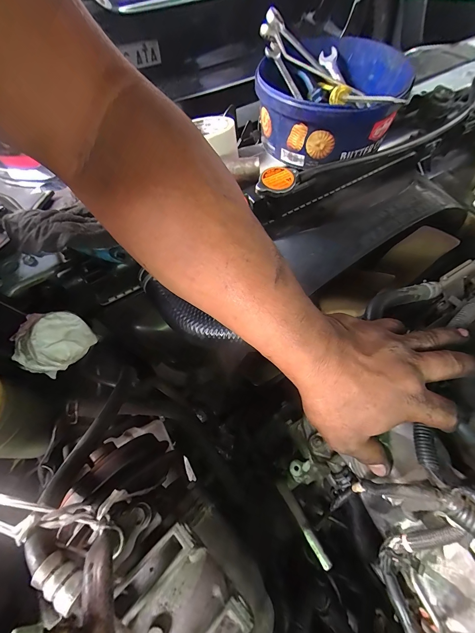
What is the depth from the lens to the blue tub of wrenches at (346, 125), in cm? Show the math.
Edge pixels: (254, 85), (413, 85)
Actual size parallel to the image plane ≈ 22.4 cm
Size in pixels = 413 - 254 = 159 px
Focal length ≈ 270 px
Distance from the camera = focal length · actual size / size in pixels = 270 · 22.4 / 159 = 38.0 cm
